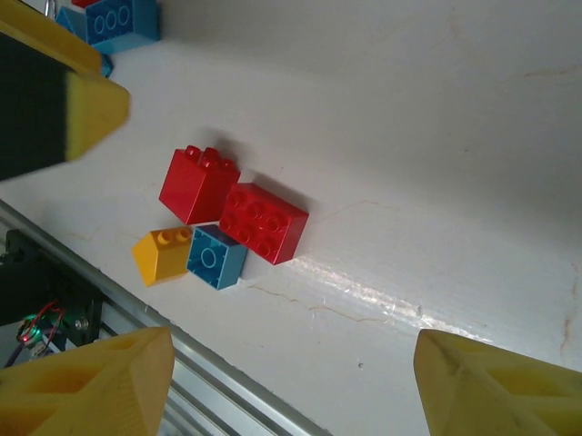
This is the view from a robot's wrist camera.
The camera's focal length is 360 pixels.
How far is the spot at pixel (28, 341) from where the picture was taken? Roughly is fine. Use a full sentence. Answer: The image puts the spot at pixel (28, 341) at a depth of 38 centimeters.
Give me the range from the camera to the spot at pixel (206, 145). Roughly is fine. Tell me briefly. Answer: The depth of the spot at pixel (206, 145) is 25 centimeters.
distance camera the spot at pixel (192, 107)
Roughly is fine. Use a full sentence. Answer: The camera's distance to the spot at pixel (192, 107) comes out to 26 centimeters.
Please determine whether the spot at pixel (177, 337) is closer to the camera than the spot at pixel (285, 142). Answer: no
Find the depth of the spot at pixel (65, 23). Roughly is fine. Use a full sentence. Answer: The image puts the spot at pixel (65, 23) at a depth of 30 centimeters.
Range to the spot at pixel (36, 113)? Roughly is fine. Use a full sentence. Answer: Relative to the camera, the spot at pixel (36, 113) sits at a depth of 12 centimeters.
